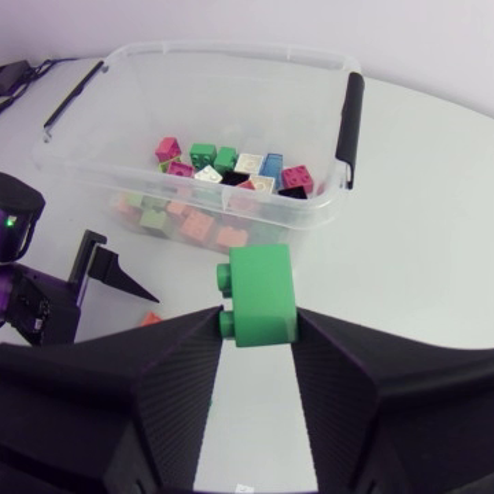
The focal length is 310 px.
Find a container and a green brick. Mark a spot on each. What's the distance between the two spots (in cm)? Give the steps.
Container: pixel (255, 98), depth ≈ 32.4 cm
Green brick: pixel (260, 323), depth ≈ 9.8 cm
Offset across the image ≈ 17.7 cm
Depth offset = 32.4 - 9.8 = 22.6 cm
Total distance = √(offset across the image² + depth offset²) = √(17.7² + 22.6²) = 28.7 cm
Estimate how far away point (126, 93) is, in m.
0.33
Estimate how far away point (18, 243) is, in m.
0.19
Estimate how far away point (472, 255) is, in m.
0.34
